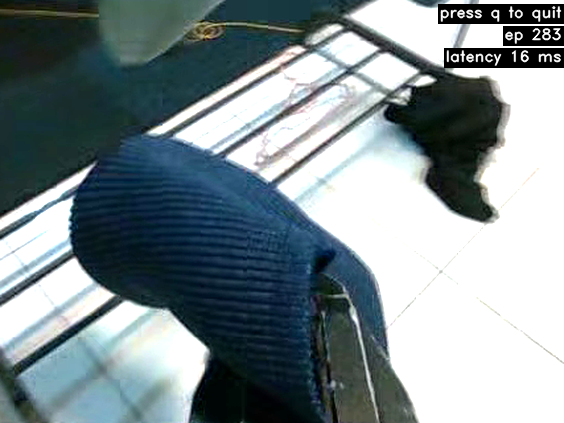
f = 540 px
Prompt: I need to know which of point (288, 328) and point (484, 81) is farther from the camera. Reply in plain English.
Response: Between point (484, 81) and point (288, 328), the one that lies farther from the camera is point (484, 81).

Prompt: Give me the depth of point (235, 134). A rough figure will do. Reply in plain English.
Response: In this image, the depth of point (235, 134) is roughly 116 cm.

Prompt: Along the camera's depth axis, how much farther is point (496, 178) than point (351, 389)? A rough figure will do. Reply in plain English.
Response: Along the depth axis, point (496, 178) lies beyond point (351, 389) by 111 cm.

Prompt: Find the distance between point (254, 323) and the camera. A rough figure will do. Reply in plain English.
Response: Point (254, 323) appears at a camera distance of 7 cm.

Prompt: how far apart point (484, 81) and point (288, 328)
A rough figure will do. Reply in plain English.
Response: distance from point (484, 81) to point (288, 328) is roughly 120 cm

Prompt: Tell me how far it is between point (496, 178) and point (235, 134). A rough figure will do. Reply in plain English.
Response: Measured in 3D, the distance from point (496, 178) to point (235, 134) is 58 cm.

